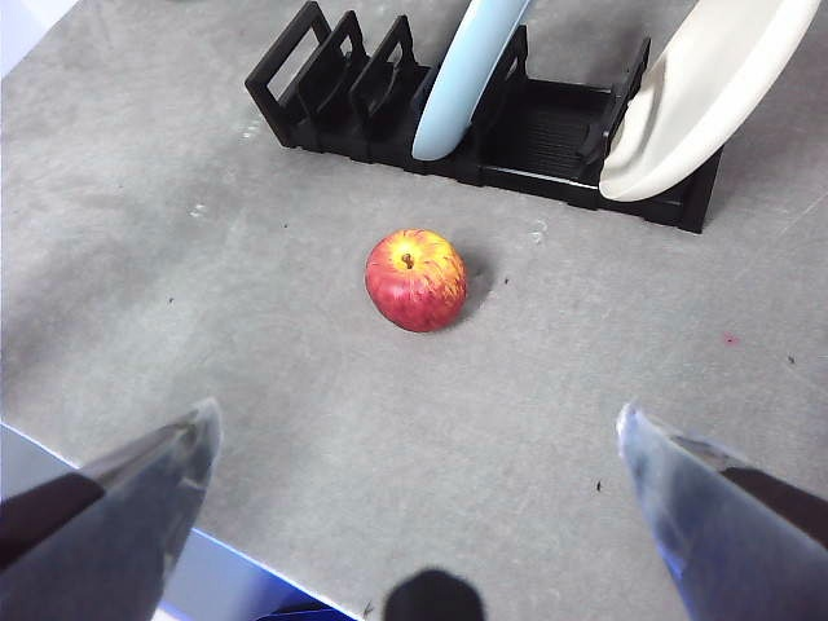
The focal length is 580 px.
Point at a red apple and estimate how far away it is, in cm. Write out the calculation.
Location: (415, 278)
Endpoints: (416, 229), (416, 331)
Size in pixels = 331 − 229 = 102 px
True size ≈ 7.4 cm
Distance from the camera = focal length × true size ÷ size in pixels = 580 × 7.4 ÷ 102 = 42.1 cm
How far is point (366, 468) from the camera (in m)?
0.408
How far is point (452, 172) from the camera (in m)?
0.509
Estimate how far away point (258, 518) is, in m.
0.409
